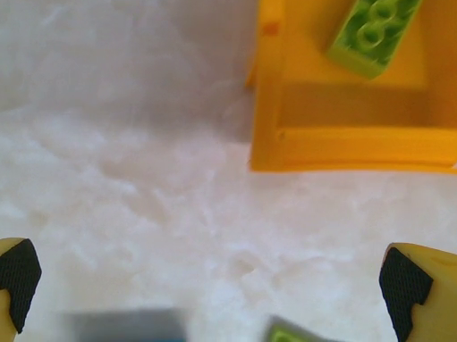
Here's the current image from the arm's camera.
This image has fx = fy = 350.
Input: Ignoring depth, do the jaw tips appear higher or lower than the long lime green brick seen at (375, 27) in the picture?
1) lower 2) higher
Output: 1) lower
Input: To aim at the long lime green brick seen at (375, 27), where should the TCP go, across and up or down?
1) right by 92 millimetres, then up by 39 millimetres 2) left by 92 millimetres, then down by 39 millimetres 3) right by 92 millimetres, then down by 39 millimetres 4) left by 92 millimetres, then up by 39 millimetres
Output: 1) right by 92 millimetres, then up by 39 millimetres
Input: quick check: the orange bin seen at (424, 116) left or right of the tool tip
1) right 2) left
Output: 1) right
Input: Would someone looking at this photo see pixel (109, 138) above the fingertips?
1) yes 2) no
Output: 1) yes
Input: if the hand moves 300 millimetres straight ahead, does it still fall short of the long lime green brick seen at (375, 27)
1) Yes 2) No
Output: 2) No
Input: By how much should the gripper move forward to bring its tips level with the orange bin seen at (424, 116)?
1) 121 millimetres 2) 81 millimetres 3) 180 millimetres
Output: 1) 121 millimetres
